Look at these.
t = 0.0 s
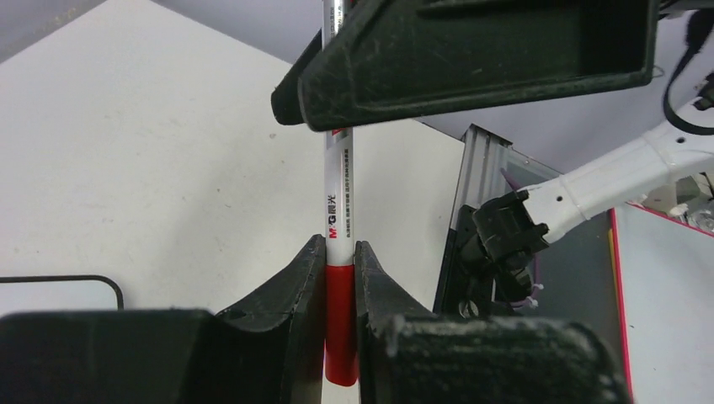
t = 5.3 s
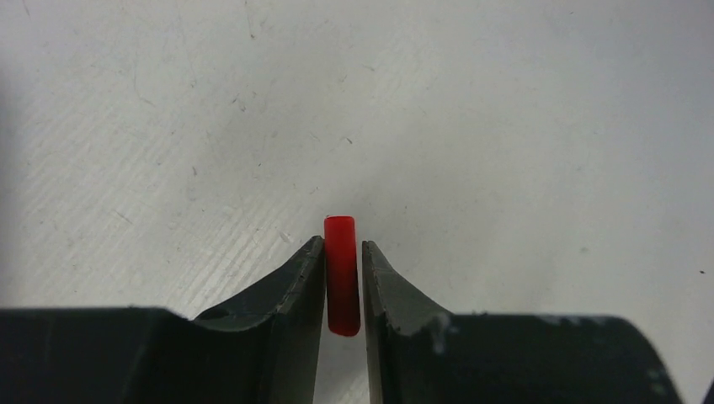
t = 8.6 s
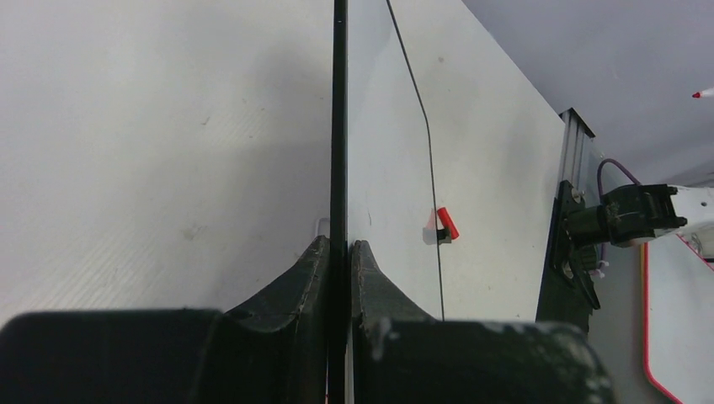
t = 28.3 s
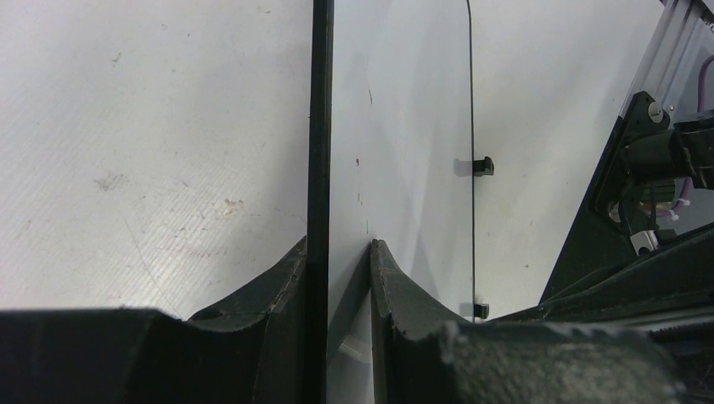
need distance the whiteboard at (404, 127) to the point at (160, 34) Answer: approximately 24.2 cm
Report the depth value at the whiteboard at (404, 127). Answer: approximately 19.3 cm
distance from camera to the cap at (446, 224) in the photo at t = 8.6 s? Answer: approximately 46.0 cm
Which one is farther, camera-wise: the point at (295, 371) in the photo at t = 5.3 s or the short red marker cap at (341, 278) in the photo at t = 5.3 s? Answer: the short red marker cap at (341, 278) in the photo at t = 5.3 s
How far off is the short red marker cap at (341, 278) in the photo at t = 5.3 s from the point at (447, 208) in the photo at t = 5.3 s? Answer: approximately 6.8 cm
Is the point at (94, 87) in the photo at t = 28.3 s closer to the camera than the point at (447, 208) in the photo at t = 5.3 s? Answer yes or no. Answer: no
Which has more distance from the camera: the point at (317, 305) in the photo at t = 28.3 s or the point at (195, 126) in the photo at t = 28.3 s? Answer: the point at (195, 126) in the photo at t = 28.3 s
